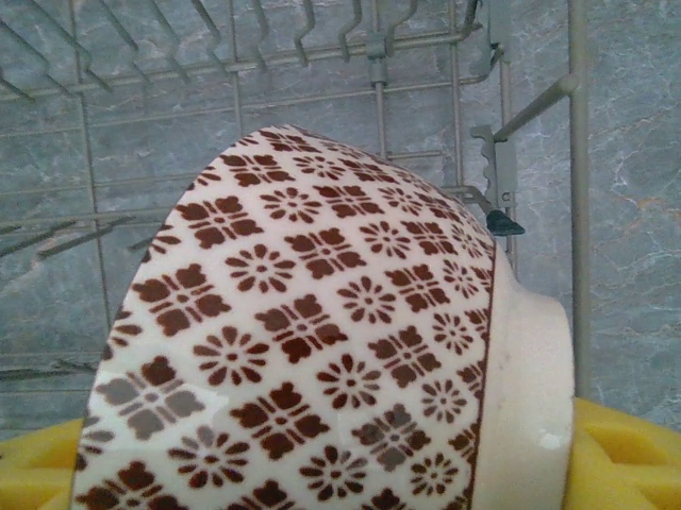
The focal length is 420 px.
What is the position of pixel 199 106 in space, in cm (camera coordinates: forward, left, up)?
(30.0, 10.5, 10.5)

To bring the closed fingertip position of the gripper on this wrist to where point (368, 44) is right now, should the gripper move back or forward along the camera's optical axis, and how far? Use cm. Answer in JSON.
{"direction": "forward", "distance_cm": 14.2}

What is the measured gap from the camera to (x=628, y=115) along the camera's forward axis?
0.262 metres

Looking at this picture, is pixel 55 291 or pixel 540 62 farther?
pixel 55 291

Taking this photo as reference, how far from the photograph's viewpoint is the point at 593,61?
0.262 meters

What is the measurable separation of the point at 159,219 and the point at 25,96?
139 mm

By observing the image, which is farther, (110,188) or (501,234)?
(110,188)

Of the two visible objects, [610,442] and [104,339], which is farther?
[104,339]

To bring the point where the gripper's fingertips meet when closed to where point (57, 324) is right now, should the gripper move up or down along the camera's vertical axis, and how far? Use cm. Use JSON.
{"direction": "down", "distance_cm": 2.3}

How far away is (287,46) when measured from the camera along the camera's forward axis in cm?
28.7

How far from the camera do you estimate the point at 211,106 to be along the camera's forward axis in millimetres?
299

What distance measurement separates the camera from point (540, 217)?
10.78 inches

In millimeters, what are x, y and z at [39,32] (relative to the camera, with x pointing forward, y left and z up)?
(312, 231, 166)

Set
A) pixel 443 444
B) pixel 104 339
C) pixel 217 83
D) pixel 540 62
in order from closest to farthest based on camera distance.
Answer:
pixel 443 444 < pixel 540 62 < pixel 217 83 < pixel 104 339

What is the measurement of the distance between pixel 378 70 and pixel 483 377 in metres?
0.215

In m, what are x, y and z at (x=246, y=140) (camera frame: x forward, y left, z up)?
(0.074, 0.018, 0.020)

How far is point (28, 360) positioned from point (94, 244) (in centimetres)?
11.6

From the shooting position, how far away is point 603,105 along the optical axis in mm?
263

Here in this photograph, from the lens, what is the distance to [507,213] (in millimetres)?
199

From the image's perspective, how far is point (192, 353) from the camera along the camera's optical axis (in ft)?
0.173

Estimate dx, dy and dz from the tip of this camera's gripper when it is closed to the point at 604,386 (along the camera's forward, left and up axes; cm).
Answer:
(18.3, -17.4, -5.5)

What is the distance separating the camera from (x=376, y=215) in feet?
0.226

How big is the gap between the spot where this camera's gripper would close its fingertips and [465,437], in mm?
39

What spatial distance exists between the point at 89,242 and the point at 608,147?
0.376 m

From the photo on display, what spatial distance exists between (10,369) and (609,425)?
0.425 metres

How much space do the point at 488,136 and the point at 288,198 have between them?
0.534 ft

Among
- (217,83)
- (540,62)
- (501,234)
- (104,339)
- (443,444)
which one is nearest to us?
(443,444)
